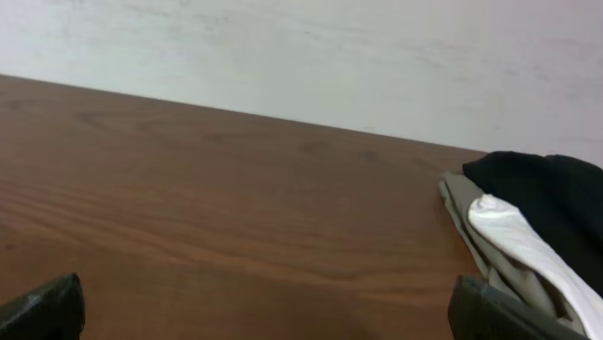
The left-right offset of the black cloth near (579,211) with respect to the end effector is 0.314 m to the right.
The left-right offset of the white garment near (496,219) with respect to the end effector is 0.234 m to the right.
The forward offset of the white garment near (496,219) from the gripper's fingertips along the approach axis is 0.251 m.
